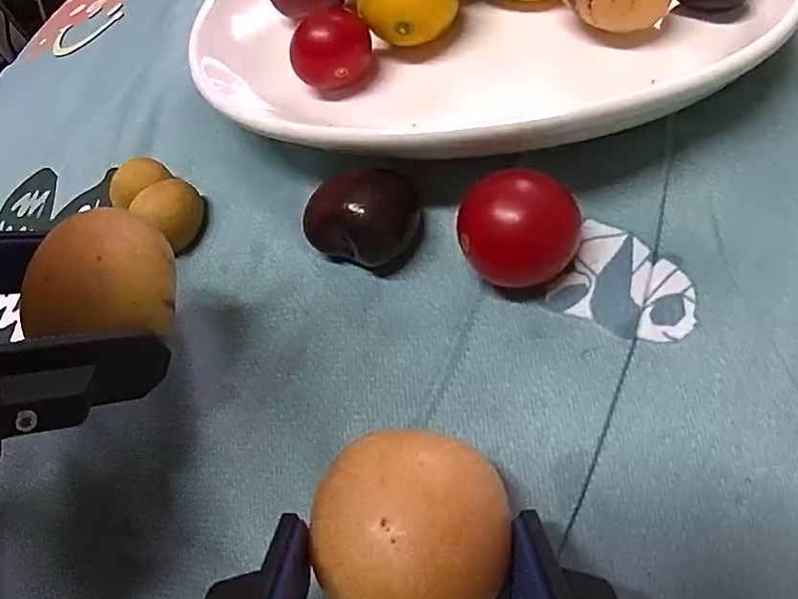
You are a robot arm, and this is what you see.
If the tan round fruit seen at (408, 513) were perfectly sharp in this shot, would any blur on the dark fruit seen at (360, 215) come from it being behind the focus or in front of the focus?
behind the focus
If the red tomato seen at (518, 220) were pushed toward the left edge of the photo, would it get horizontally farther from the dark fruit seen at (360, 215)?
no
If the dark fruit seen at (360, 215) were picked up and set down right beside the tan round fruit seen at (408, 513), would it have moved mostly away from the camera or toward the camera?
toward the camera
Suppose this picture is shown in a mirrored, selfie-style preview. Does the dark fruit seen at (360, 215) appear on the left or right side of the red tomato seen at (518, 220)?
right
